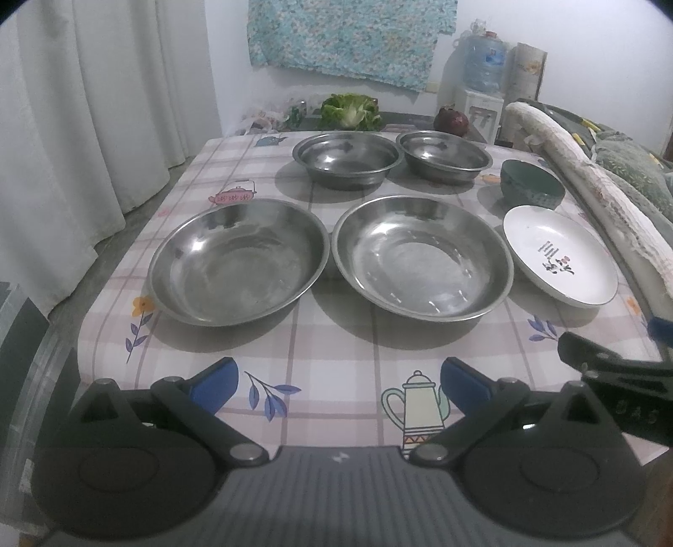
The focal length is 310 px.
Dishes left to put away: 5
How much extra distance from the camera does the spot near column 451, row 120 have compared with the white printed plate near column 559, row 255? 35.0 cm
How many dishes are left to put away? 5 dishes
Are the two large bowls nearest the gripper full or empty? Empty
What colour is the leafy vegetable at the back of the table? The leafy vegetable is green.
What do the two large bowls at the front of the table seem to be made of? Shiny metal
